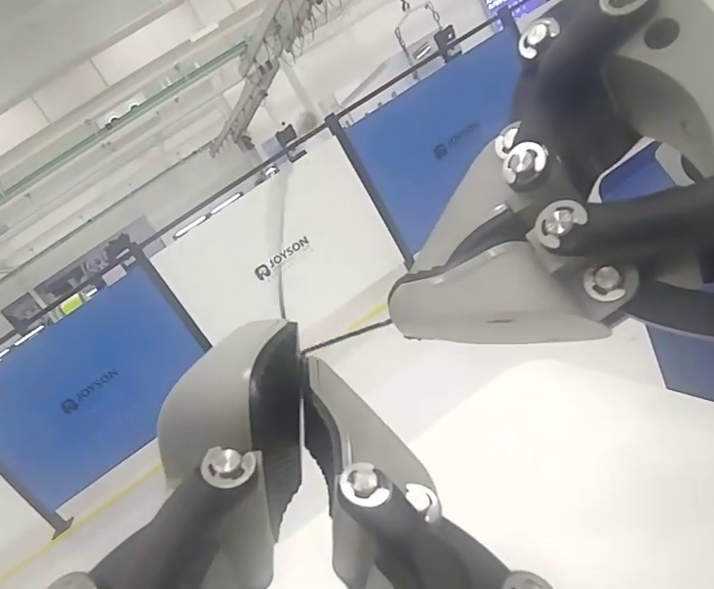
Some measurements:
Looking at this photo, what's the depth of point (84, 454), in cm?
About 268.5 centimetres.
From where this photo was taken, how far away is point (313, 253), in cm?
About 315.0 centimetres.
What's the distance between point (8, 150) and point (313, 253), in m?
About 3.351 metres.
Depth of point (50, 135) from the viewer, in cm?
About 434.1 centimetres.
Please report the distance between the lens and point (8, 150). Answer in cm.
About 421.0 centimetres.
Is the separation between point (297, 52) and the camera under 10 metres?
Yes.
